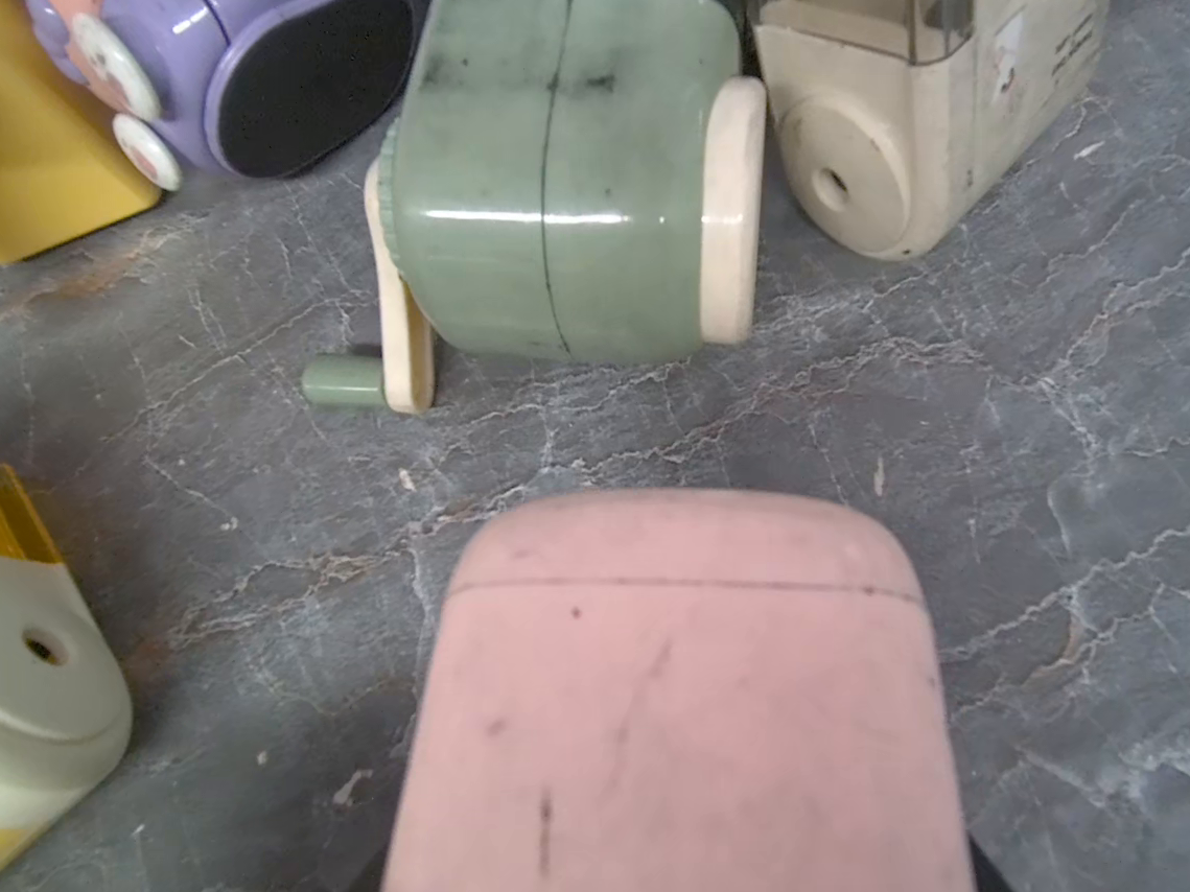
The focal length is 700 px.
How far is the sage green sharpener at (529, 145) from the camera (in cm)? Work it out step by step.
Actual size ≈ 6.8 cm
Edge pixels: (385, 137), (762, 159)
Size in pixels = √((762 - 385)² + (159 - 137)²) = 378 px
Distance = focal length × actual size / size in pixels = 700 × 6.8 / 378 = 12.6 cm
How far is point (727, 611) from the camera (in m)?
0.073
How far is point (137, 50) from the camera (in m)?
0.143
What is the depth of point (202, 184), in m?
0.197
